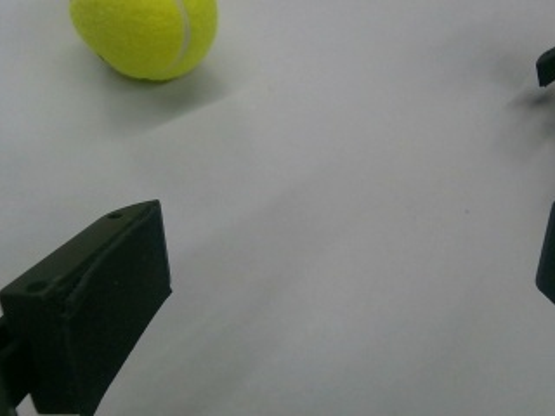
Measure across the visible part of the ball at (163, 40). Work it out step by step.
Actual size ~ 5.6 cm
Edges: (84, 40), (212, 40)
Size in the image = 212 - 84 = 128 px
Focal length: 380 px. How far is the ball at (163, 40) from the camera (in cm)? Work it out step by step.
Depth = focal length * actual size / size in the image = 380 * 5.6 / 128 = 16.6 cm
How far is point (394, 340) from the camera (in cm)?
17.7
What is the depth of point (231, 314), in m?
0.160
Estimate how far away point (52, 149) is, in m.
0.169
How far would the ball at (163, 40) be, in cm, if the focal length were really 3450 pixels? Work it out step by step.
Depth = focal length * actual size / size in the image = 3450 * 5.6 / 128 = 150.9 cm
